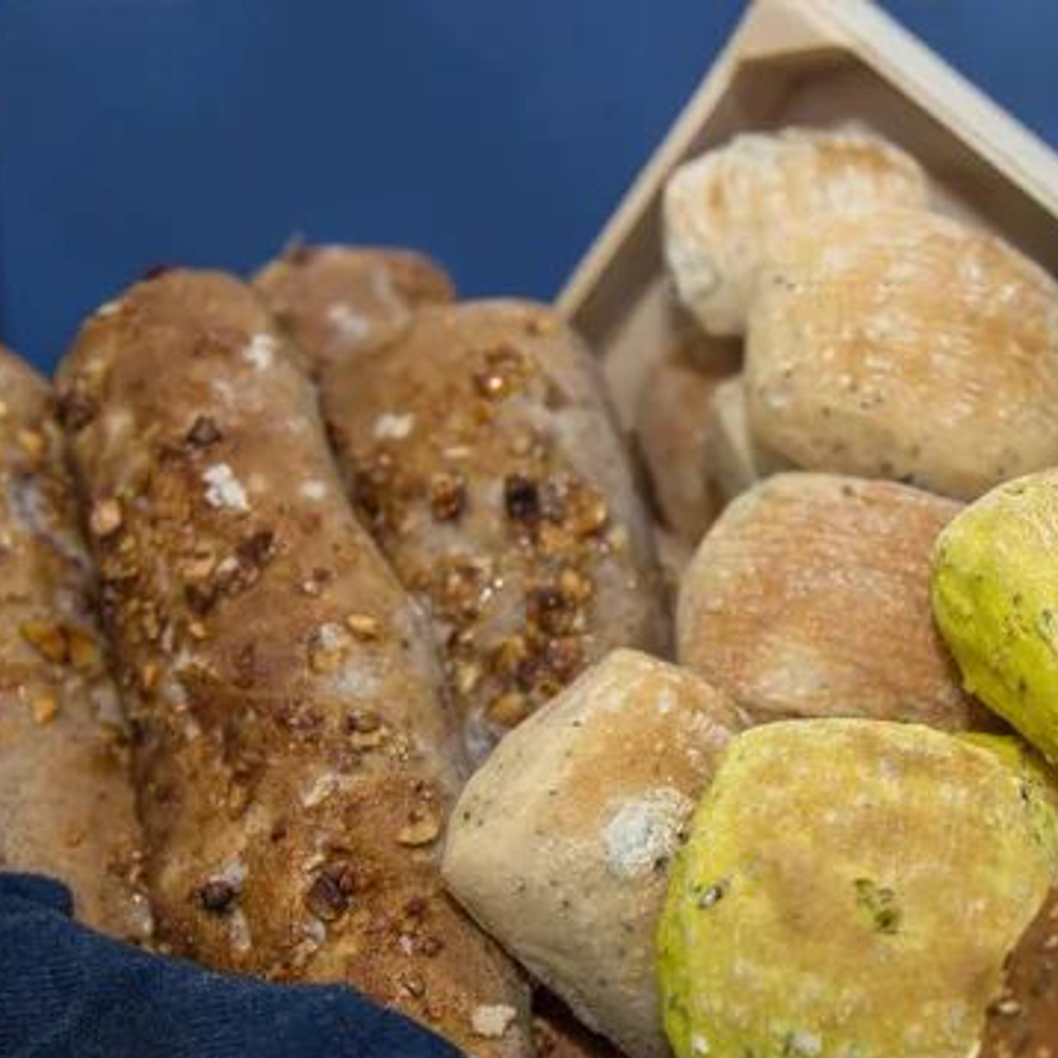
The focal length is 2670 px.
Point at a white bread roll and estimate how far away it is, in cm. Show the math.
Pixel: (592, 837)
Edges: (565, 1003), (628, 651)
Apparent size = √((628 - 565)² + (1003 - 651)²) = 358 px
Real size ≈ 6.8 cm
Depth = focal length × real size / apparent size = 2670 × 6.8 / 358 = 50.7 cm
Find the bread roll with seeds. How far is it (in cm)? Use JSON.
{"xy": [273, 675], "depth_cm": 55.2}
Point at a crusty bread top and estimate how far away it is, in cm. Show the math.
Pixel: (347, 297)
Edges: (267, 305), (450, 285)
Apparent size = √((450 - 267)² + (305 - 285)²) = 184 px
Real size ≈ 4.8 cm
Depth = focal length × real size / apparent size = 2670 × 4.8 / 184 = 69.7 cm
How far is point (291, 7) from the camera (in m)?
0.925
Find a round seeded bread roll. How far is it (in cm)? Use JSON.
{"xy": [914, 356], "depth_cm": 56.8}
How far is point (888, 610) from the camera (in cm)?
54.3
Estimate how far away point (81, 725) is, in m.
0.585
